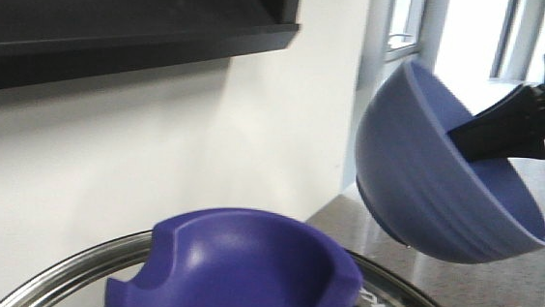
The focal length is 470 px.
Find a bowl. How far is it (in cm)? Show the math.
Pixel: (439, 181)
Endpoints: (371, 101), (498, 260)
Size in the image = sqrt((498 - 371)^2 + (260 - 101)^2) = 203 px
Real size: about 12.4 cm
Distance from the camera = focal length * real size / size in the image = 470 * 12.4 / 203 = 28.7 cm
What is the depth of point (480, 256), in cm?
28.7
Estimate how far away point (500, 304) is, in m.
0.596
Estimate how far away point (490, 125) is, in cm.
36.6
